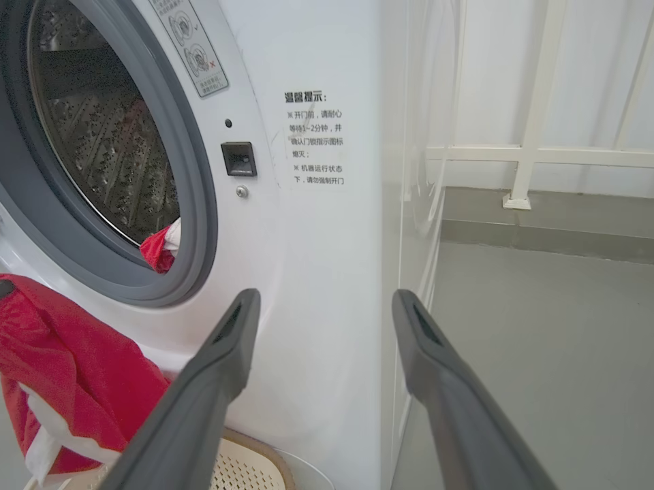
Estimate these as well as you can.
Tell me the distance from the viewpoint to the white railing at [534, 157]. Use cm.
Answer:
87.2cm
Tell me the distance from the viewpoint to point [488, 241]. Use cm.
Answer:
90.4cm
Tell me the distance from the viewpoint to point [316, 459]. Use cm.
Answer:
34.1cm
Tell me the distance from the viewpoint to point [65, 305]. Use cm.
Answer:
24.7cm
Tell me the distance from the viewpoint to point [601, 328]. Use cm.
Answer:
64.5cm
